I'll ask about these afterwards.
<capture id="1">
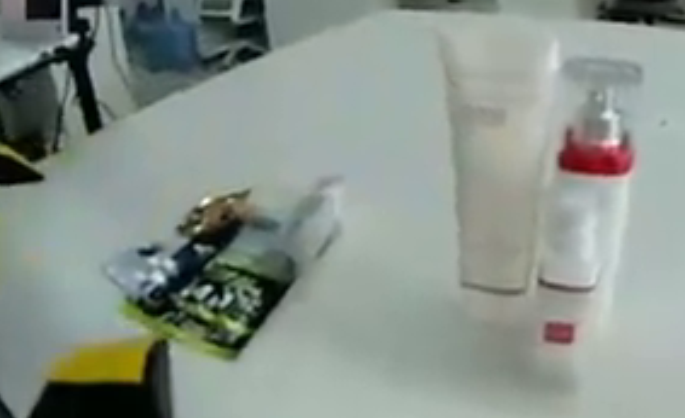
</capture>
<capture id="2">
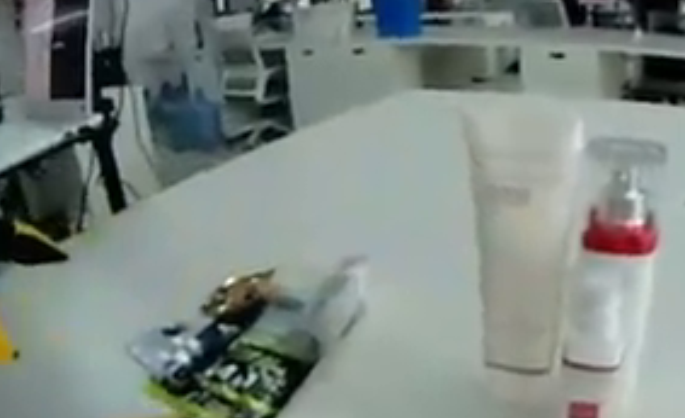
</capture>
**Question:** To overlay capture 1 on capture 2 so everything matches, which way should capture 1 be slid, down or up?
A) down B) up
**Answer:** A

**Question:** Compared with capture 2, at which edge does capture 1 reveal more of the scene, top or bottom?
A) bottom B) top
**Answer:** A

